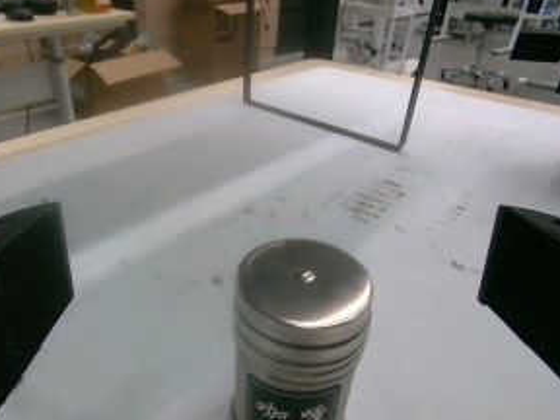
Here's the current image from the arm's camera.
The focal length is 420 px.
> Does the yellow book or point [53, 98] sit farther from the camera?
Not in view
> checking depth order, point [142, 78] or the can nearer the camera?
can
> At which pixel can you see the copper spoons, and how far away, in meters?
Copper spoons not visible
